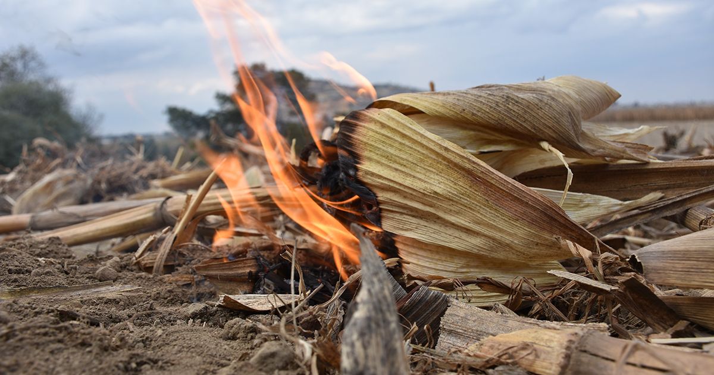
To fit around the split dry stalk seen at (149,216), the fingers should spread 2.1 centimeters.
The distance of the dried corn husk seen at (518,116) from the split dry stalk seen at (149,216) is about 31.8 centimeters.
In this photo, of the dried corn husk seen at (518,116) and the split dry stalk seen at (149,216), the more distant one is the split dry stalk.
